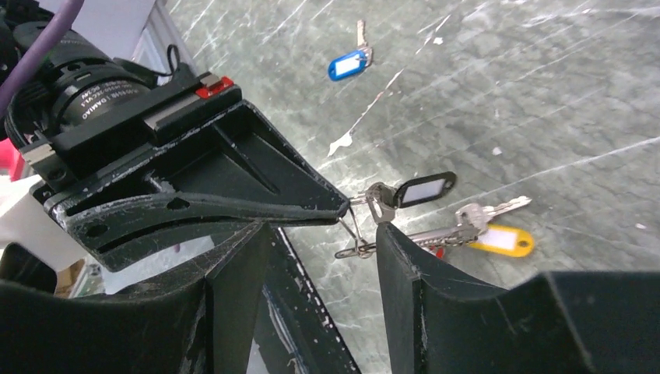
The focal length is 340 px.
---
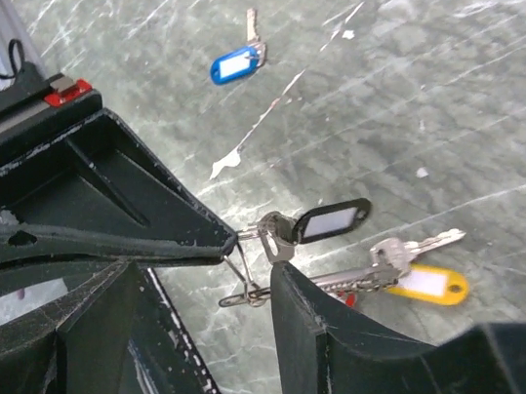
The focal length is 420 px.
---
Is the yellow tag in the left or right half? right
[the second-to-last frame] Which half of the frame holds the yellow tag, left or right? right
